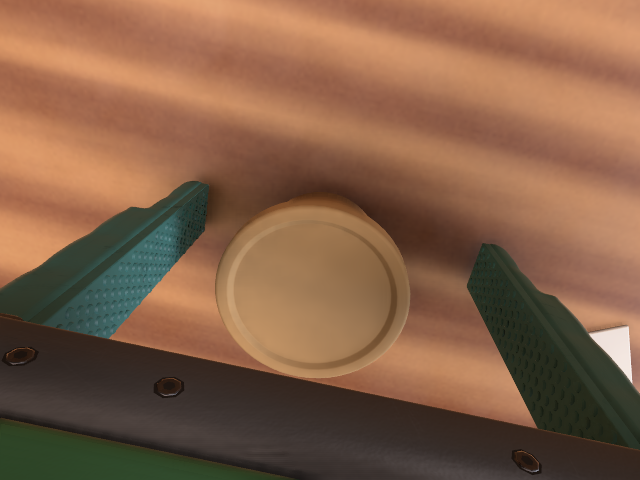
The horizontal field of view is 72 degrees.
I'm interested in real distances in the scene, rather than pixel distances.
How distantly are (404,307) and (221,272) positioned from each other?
0.070m

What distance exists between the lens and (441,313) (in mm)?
226

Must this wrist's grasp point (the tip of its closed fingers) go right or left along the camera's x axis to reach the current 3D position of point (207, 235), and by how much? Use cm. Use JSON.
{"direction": "left", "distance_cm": 6.6}

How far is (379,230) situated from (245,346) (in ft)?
0.235

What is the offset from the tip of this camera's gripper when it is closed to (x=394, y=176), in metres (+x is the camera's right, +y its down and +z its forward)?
(0.024, -0.027, -0.007)

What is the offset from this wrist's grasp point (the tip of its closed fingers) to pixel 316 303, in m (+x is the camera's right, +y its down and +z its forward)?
(-0.011, 0.026, -0.040)

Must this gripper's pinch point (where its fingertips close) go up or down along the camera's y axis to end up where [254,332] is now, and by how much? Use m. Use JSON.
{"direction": "down", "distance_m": 0.039}

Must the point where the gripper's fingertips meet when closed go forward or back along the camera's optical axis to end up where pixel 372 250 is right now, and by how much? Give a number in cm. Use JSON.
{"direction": "back", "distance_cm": 5.0}

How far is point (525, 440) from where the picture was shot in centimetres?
7.5

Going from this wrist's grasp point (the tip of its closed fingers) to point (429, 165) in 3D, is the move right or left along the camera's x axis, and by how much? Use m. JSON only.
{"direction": "right", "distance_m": 0.040}

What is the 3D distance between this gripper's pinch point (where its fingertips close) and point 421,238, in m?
0.039

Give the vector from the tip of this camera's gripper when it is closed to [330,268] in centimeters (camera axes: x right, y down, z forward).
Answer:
(-0.6, 1.2, -4.6)

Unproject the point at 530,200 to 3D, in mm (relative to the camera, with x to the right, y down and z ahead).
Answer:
(96, -18, 201)

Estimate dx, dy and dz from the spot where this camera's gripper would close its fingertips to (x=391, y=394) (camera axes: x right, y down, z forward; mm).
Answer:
(31, 89, 40)

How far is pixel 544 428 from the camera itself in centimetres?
12.6

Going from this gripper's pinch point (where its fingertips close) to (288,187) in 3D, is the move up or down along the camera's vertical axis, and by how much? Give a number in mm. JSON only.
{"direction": "up", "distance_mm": 23}

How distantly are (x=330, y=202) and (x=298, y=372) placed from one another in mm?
72

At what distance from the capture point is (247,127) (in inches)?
7.78

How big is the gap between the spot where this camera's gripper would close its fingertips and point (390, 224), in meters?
0.025

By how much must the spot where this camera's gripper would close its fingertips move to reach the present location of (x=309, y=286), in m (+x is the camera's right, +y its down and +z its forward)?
(-0.014, 0.019, -0.042)
